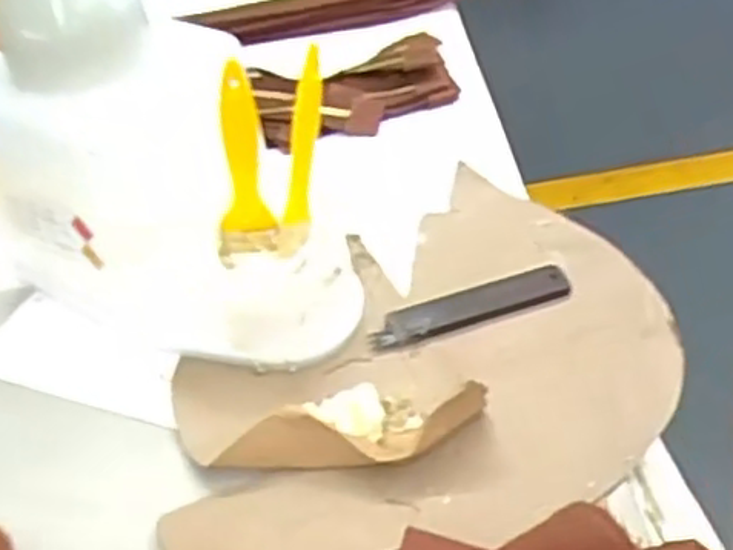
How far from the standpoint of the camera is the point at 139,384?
581mm

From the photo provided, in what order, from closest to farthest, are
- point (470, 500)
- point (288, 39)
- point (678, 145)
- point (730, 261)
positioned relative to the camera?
point (470, 500) < point (288, 39) < point (730, 261) < point (678, 145)

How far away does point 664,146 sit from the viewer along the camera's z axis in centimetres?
272.4

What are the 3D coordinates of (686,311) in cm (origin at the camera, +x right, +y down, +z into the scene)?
(64.7, 7.3, 194.1)

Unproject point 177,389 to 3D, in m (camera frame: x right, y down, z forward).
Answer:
(-0.117, 0.071, 0.579)

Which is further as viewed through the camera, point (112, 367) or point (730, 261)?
point (730, 261)

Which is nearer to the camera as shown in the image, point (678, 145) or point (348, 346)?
point (348, 346)

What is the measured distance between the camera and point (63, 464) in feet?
1.789

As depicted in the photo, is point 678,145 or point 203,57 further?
point 678,145

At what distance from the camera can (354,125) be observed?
75.7 centimetres

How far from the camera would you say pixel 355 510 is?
0.501m

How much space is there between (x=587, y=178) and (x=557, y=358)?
1472 millimetres

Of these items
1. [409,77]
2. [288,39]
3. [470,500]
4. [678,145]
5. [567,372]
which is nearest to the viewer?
[470,500]

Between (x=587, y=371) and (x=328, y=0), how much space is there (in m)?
0.505

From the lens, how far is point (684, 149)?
2737 millimetres

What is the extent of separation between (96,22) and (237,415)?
24.5 cm

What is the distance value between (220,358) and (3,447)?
141 millimetres

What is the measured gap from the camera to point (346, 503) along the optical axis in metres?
0.506

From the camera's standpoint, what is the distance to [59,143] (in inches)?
21.77

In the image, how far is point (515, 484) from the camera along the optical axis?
0.509 metres

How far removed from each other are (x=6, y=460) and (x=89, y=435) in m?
0.051

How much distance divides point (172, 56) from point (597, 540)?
1.237 ft

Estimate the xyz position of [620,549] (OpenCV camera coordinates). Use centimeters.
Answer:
(12.6, 13.6, 47.4)
